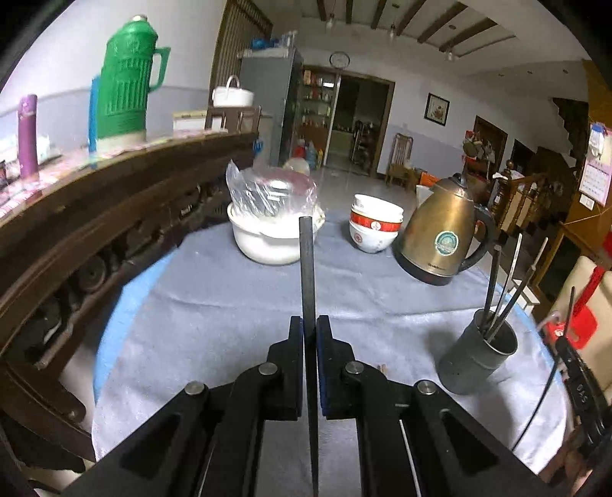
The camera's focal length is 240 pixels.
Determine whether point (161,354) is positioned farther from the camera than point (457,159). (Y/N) N
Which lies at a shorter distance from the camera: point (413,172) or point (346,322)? point (346,322)
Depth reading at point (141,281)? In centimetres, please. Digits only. 32.4
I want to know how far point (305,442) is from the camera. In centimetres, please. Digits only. 18.7
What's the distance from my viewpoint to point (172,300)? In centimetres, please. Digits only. 31.2
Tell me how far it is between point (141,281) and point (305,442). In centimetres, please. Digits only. 34.0
